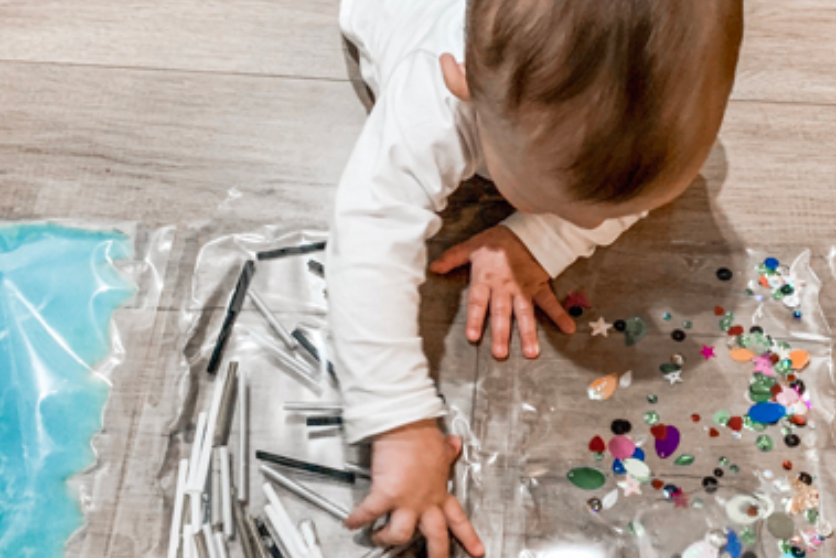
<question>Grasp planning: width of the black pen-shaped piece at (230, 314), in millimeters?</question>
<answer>8 millimeters</answer>
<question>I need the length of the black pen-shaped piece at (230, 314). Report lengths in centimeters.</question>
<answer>7 centimeters</answer>
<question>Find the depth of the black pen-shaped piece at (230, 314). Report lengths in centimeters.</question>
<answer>73 centimeters</answer>
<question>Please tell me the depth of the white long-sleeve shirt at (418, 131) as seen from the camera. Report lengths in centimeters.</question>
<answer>67 centimeters</answer>
